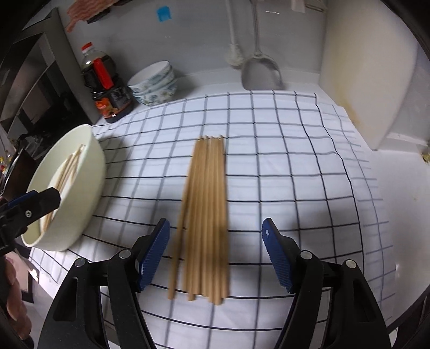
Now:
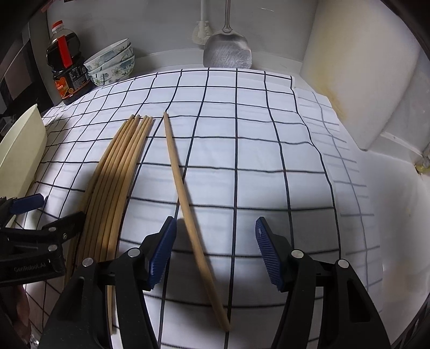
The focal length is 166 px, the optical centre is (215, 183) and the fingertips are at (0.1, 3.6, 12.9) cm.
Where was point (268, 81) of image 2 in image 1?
[299, 101]
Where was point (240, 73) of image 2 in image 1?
[276, 95]
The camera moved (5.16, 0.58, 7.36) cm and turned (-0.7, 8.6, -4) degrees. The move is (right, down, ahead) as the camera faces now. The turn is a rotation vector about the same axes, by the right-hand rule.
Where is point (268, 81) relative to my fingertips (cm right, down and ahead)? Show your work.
In image 1: (299, 101)
Lens distortion: large, but it mostly cancels out here
With the camera's turn undone = (299, 101) rotated by (0.7, -8.6, 4) degrees = (275, 109)
Disparity in y = 109 − 81 = 28 px
Pixels from centre = 109 − 183 = -74 px
Depth = (focal length × move down − pixels from centre × move ahead) / disparity = (166 × 0.58 − (-74) × 7.36) / 28 = (96.28 − (-544.64)) / 28 = 640.92 / 28 = 22.9 cm
Right of the camera ≈ 8.9 cm
Down from the camera ≈ -17.0 cm
Offset = (right, down, depth) − fingertips = (8.9, -17.0, 22.9) − (0.1, 3.6, 12.9) = (8.8, -20.6, 10.0) cm
Between the fingers? no
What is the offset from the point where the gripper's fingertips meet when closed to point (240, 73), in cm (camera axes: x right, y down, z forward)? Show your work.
In image 1: (276, 95)
Lens distortion: too large to triangulate
Depth by eye ≈ 22.5 cm
Right of the camera ≈ 4.0 cm
Down from the camera ≈ -17.9 cm
Offset = (right, down, depth) − fingertips = (4.0, -17.9, 22.5) − (0.1, 3.6, 12.9) = (3.9, -21.5, 9.6) cm
Between the fingers? no
